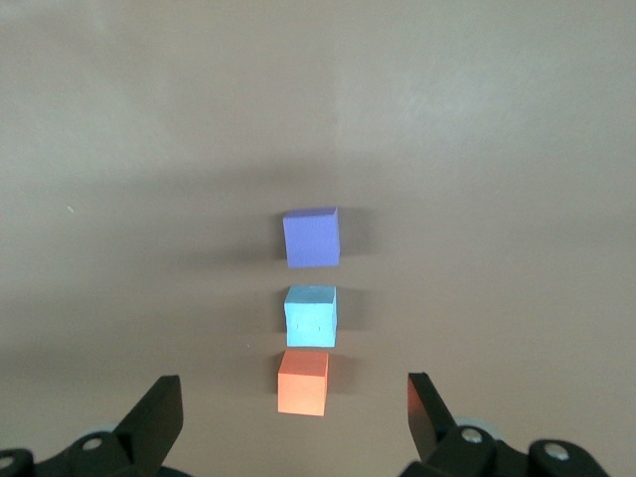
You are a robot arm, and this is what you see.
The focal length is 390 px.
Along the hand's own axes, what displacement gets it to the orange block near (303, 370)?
left: 0.009 m / down: 0.153 m / forward: 0.332 m
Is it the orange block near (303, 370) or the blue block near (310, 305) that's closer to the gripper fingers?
the blue block
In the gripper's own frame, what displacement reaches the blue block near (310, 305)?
right: 0.001 m / down: 0.057 m / forward: 0.306 m
